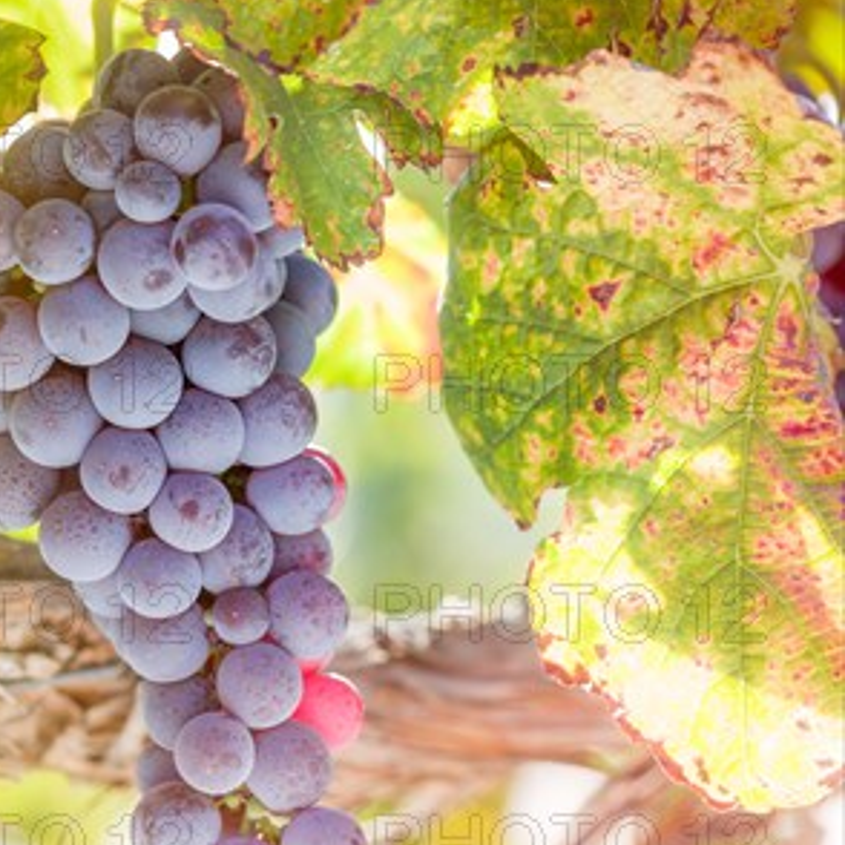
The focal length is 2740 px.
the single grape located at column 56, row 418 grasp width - 0.7 inches
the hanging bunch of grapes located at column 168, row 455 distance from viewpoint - 17.7 inches
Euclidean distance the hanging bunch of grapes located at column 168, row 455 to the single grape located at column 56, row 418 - 0.8 inches
